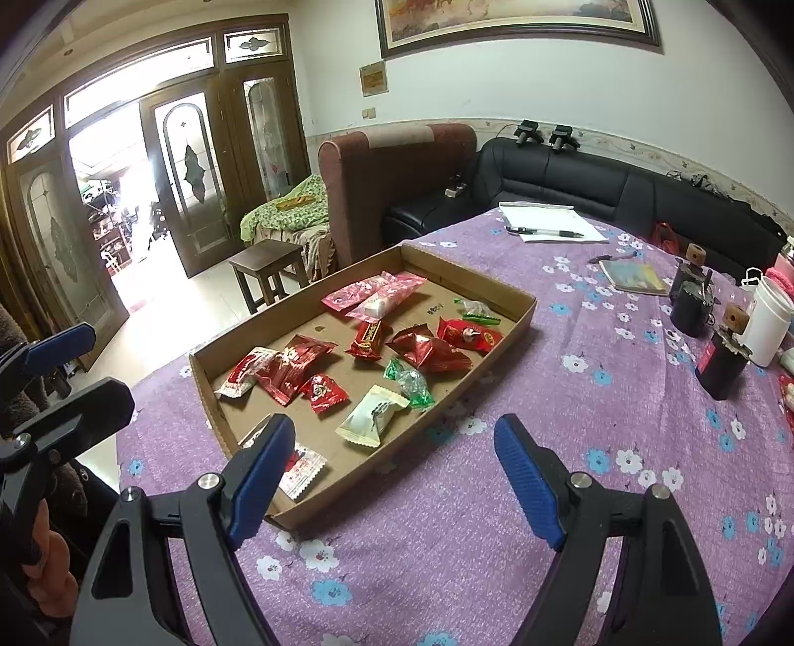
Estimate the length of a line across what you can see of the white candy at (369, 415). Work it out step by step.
True size ≈ 2.7 cm
Endpoints: (356, 406), (386, 427)
Apparent size = √((386 − 356)² + (427 − 406)²) = 37 px
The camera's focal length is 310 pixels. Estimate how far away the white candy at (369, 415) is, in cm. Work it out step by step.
Distance = focal length × true size / apparent size = 310 × 2.7 / 37 = 22.6 cm
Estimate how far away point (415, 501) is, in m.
0.183
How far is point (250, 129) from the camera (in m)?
2.292
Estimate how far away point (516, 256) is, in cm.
43.1
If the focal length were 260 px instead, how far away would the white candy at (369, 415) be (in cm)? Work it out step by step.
Distance = focal length × true size / apparent size = 260 × 2.7 / 37 = 19.0 cm
